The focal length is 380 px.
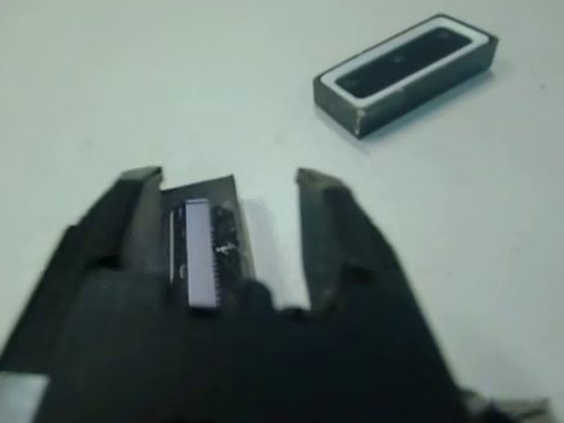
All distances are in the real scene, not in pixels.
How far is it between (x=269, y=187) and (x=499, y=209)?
0.384 ft

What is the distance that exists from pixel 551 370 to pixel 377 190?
107 mm

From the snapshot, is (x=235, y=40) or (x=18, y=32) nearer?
(x=235, y=40)

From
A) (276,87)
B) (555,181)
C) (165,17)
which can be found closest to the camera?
(555,181)

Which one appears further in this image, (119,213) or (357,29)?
(357,29)

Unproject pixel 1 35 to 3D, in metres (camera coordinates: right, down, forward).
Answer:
(-0.336, -0.214, 0.408)

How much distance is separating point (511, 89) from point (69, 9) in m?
0.46

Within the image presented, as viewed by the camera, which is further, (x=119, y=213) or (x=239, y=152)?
(x=239, y=152)

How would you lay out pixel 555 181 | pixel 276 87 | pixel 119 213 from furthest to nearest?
pixel 276 87, pixel 555 181, pixel 119 213

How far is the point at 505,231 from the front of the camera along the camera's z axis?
0.20 metres

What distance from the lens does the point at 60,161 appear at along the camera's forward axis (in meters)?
0.27

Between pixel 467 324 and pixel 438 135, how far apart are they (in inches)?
4.44

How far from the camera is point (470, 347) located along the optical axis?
16.8 cm

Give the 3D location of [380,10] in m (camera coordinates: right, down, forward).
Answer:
(0.079, -0.164, 0.322)

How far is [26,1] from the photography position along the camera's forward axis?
455 mm

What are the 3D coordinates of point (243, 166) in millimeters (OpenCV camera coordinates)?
(-25, -29, 240)

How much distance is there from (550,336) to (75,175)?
28.1cm

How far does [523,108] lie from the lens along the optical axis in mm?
242

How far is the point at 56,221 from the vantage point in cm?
23.2

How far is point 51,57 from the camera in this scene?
1.174 ft

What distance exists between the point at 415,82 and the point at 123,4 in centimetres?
34.4

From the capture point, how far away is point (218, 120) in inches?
10.59

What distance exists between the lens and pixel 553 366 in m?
0.16
